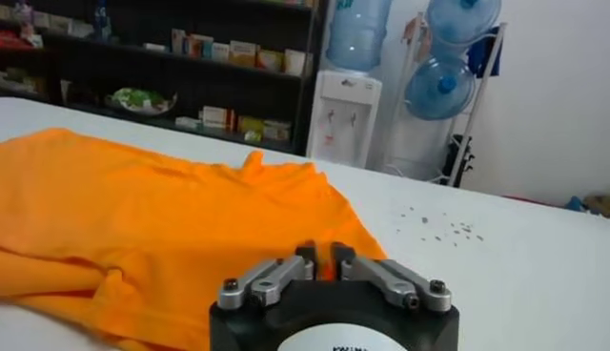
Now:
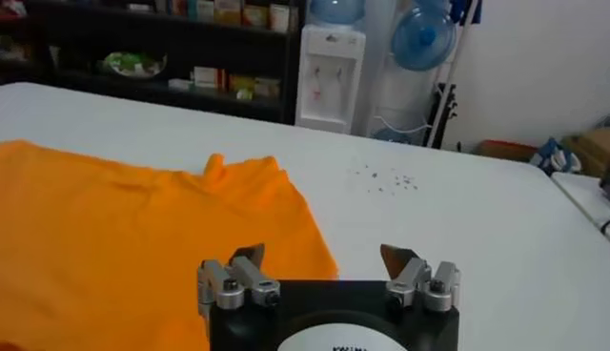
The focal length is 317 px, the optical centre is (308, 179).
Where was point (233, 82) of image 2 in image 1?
[241, 123]
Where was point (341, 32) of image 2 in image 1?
[357, 78]
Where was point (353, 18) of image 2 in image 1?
[369, 65]
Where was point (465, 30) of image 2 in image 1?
[484, 81]
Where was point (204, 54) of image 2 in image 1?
[215, 95]
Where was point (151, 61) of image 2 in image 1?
[160, 98]
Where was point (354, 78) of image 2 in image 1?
[368, 124]
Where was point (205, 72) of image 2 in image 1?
[214, 112]
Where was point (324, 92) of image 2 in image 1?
[336, 136]
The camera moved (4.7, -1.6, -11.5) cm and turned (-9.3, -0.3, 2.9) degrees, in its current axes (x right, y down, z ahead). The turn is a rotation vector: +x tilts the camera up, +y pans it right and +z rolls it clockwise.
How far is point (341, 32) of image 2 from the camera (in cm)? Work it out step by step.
Same point in image 1: (357, 78)
Lens distortion: small
Corrected for the turn = (357, 78) rotated by (9.3, 0.3, -2.9) degrees = (355, 15)
Disparity in y = 15 − 32 = -17 px
Pixels from centre = 15 − 179 = -164 px
Depth = (focal length × move down − pixels from centre × move ahead) ÷ disparity = (317 × (-1.6) − (-164) × (-11.5)) ÷ (-17) = (-507.2 − 1886) ÷ (-17) = -2393.2 ÷ (-17) = 140.8 cm
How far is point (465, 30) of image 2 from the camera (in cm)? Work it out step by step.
Same point in image 1: (484, 81)
Lens distortion: small
Corrected for the turn = (484, 81) rotated by (9.3, 0.3, -2.9) degrees = (492, 11)
Disparity in x = 492 − 465 = 27 px
Pixels from centre = 492 − 308 = 184 px
Depth = (focal length × move right − pixels from centre × move ahead) ÷ disparity = (317 × 4.7 − 184 × (-11.5)) ÷ 27 = (1489.9 − (-2116)) ÷ 27 = 3605.9 ÷ 27 = 133.6 cm
